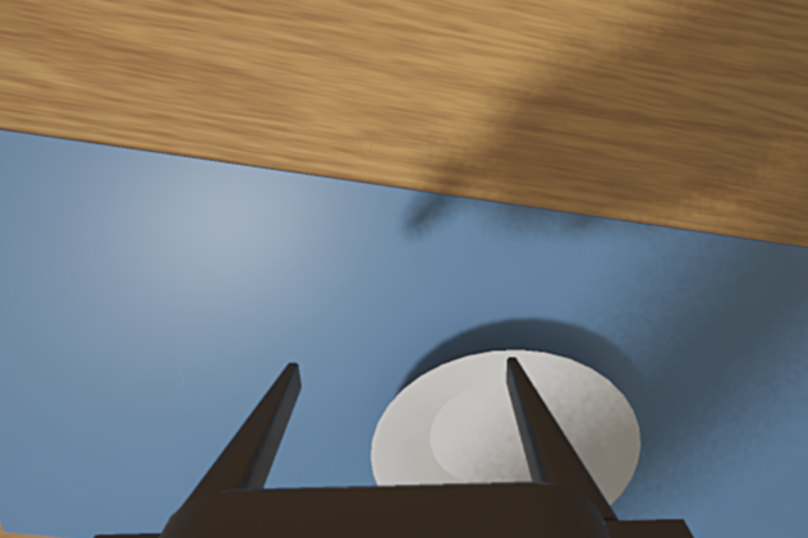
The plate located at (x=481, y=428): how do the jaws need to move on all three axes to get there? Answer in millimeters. right 42 mm, then down 99 mm, then forward 75 mm
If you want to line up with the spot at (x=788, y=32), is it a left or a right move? right
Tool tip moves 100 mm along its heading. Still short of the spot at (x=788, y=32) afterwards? no
